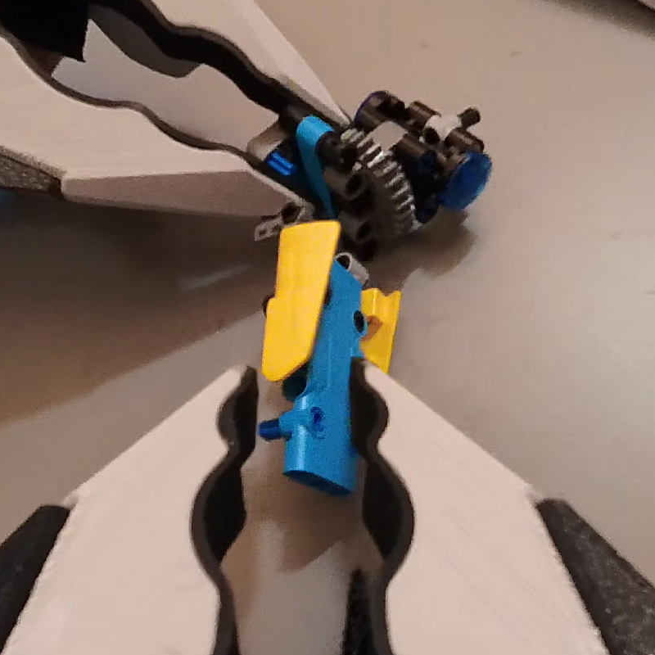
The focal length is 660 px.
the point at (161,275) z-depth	8.4 inches.
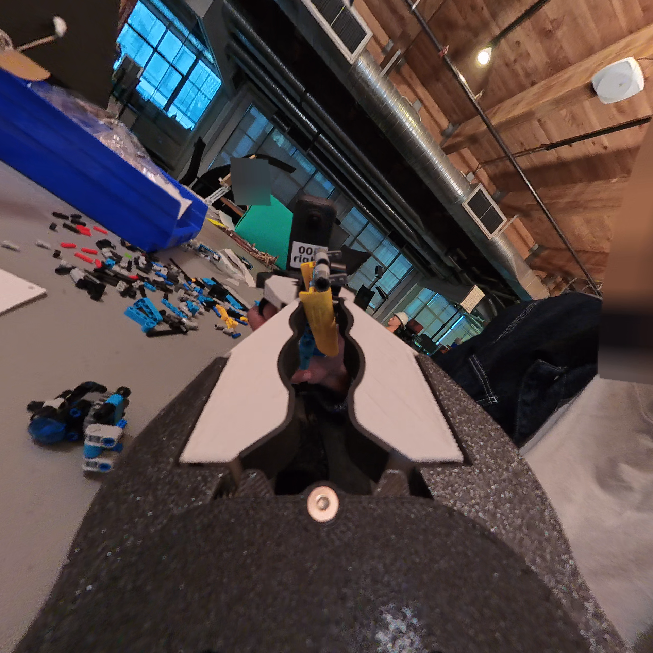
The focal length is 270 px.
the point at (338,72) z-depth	120.1 inches.
